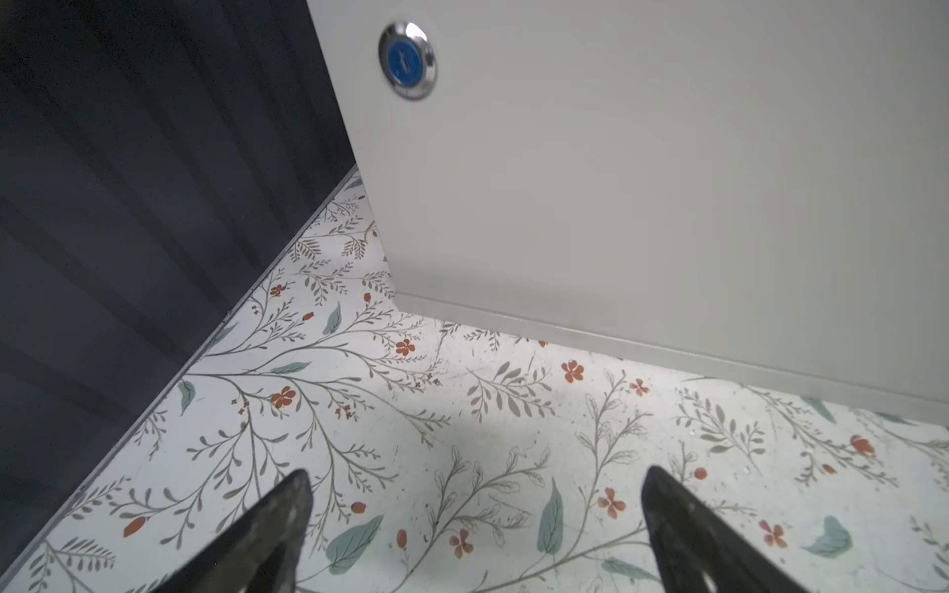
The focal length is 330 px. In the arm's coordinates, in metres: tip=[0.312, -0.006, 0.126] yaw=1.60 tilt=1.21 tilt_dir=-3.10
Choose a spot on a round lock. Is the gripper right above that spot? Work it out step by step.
Round lock: at (408, 60)
Spot straight below the gripper: (480, 554)
Error right in the image: about -0.024 m
Error up in the image: about 0.140 m
Image right, in the arm's axes = (cos(yaw), sin(yaw)) = (cos(1.60), sin(1.60)) = (-0.029, 1.000)
Image up, in the arm's axes = (-sin(yaw), cos(yaw)) = (-1.000, -0.029)
Move = error right * image right + error up * image up = -0.024 * (-0.029, 1.000) + 0.140 * (-1.000, -0.029) = (-0.139, -0.028) m
Target = tip + move = (0.312, -0.006) + (-0.139, -0.028) = (0.173, -0.034) m
Distance to move = sqrt((-0.139)^2 + (-0.028)^2) = 0.142 m
Lined up (within 0.02 m)? 0.142 >= 0.02, so no
